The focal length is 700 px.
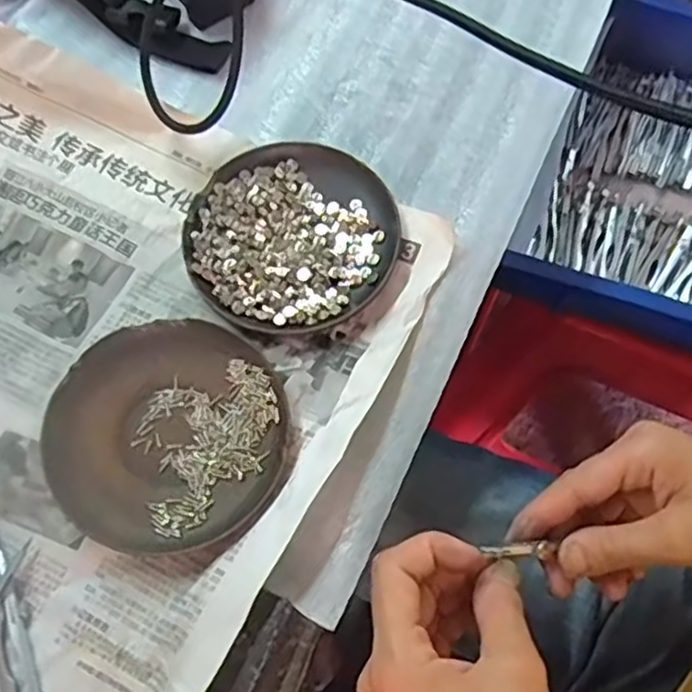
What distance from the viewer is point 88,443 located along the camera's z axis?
34.6cm

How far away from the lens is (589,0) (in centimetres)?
44.8

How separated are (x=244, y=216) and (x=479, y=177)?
0.461ft

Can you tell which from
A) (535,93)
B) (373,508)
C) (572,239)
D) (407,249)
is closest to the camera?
(373,508)

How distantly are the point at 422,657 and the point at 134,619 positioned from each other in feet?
0.465

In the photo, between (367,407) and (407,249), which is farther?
(407,249)

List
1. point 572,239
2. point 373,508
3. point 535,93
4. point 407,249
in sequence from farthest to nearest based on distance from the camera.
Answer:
point 572,239, point 535,93, point 407,249, point 373,508

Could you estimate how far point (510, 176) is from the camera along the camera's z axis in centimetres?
41.3

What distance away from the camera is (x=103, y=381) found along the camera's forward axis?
35.8 cm

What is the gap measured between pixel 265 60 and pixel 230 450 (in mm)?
257

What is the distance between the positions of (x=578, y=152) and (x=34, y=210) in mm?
432

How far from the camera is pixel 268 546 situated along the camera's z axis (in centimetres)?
32.6

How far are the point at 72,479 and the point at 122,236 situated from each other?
143 millimetres

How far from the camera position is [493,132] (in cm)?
42.8

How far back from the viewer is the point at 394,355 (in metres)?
0.366

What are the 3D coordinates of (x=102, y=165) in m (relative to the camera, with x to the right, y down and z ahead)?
(-0.145, -0.108, 0.416)

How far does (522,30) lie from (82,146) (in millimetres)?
288

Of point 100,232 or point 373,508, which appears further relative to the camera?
point 100,232

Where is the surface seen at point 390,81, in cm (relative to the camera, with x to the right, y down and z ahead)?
(2.8, -16.7, 44.2)

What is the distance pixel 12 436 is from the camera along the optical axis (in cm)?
35.6

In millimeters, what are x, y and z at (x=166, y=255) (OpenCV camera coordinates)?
(-103, -52, 399)

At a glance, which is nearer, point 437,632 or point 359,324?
point 437,632

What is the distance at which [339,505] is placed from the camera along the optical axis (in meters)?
0.347
